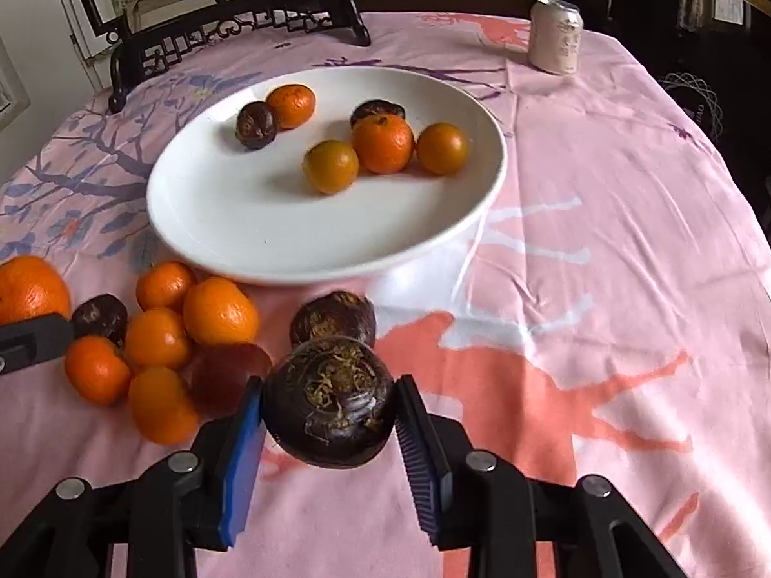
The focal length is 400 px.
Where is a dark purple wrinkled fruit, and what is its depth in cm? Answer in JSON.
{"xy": [326, 408], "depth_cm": 10.1}
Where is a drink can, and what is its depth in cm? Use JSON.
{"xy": [556, 32], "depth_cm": 32.5}
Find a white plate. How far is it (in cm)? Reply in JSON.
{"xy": [240, 213], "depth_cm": 26.3}
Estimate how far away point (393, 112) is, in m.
0.282
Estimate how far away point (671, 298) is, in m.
0.174
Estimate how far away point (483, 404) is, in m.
0.166
